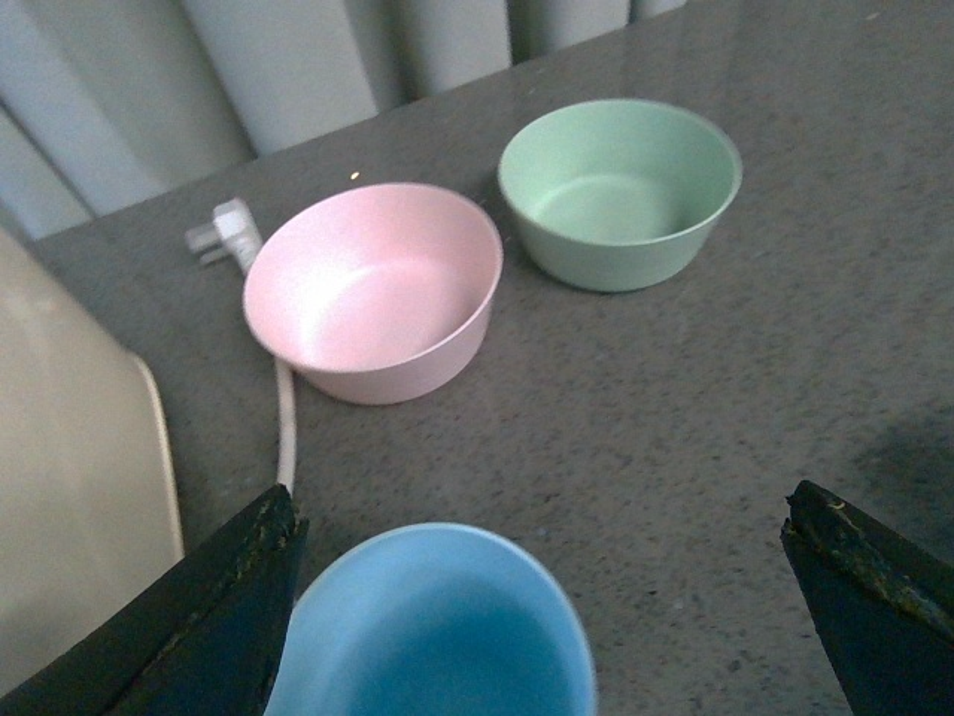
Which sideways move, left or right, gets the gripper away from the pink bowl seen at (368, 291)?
right
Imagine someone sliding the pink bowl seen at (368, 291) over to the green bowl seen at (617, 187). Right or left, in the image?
right
